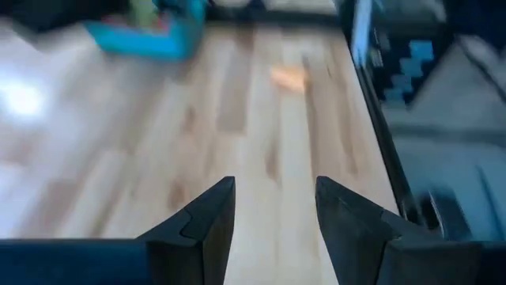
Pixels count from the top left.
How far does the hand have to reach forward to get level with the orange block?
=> The gripper's remaining advance to be level with the orange block is 38.4 cm.
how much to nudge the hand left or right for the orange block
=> Measured left/right from the fingertips, the orange block sits 5.1 cm to the right.
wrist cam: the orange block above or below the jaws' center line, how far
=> For the arm to point straight at the orange block, its up/down shift in the gripper's own frame is 1.3 cm up.
